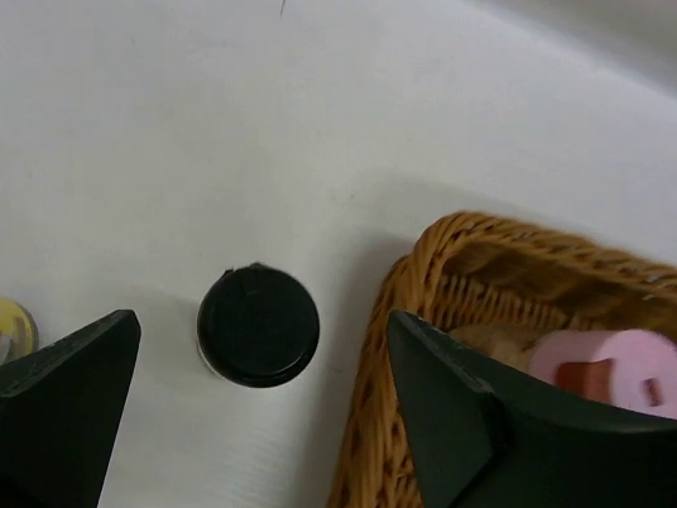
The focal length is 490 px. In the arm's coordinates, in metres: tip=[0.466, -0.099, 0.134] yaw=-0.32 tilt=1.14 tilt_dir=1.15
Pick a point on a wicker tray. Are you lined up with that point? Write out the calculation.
Wicker tray: pixel (478, 267)
Going straight down, the gripper lands at: (253, 327)
Error right in the image ≈ 0.136 m
Error up in the image ≈ 0.046 m
Image right, in the arm's axes = (cos(yaw), sin(yaw)) = (cos(-0.32), sin(-0.32)) = (0.949, -0.315)
Image up, in the arm's axes = (-sin(yaw), cos(yaw)) = (0.315, 0.949)
Move = error right × image right + error up × image up = 0.136 × (0.949, -0.315) + 0.046 × (0.315, 0.949) = (0.144, 0.001) m
Target = tip + move = (0.466, -0.099) + (0.144, 0.001) = (0.610, -0.098) m
Length of the move = √(0.144² + 0.001²) = 0.144 m
Lined up (within 0.02 m)? 0.144 ≥ 0.02, so no
